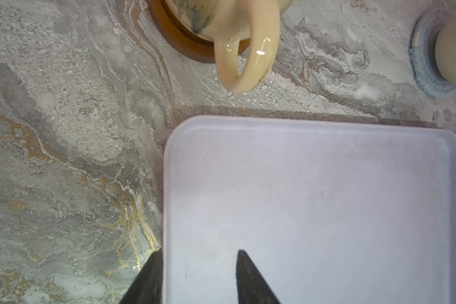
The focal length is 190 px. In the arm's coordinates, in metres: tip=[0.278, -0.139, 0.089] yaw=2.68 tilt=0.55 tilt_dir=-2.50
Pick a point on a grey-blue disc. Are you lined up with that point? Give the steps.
Grey-blue disc: pixel (424, 67)
Where the gripper would land: (177, 214)
Error right in the image ≈ 0.310 m
Error up in the image ≈ 0.150 m
Image right, in the arm's axes = (cos(yaw), sin(yaw)) = (cos(2.68), sin(2.68)) = (-0.895, 0.445)
Image up, in the arm's axes = (-sin(yaw), cos(yaw)) = (-0.445, -0.895)
Move = error right × image right + error up × image up = 0.310 × (-0.895, 0.445) + 0.150 × (-0.445, -0.895) = (-0.344, 0.004) m
New position = tip + move = (0.278, -0.139) + (-0.344, 0.004) = (-0.066, -0.135) m
Length of the move = √((-0.344)² + 0.004²) = 0.344 m
Lined up (within 0.02 m)? 0.344 ≥ 0.02, so no
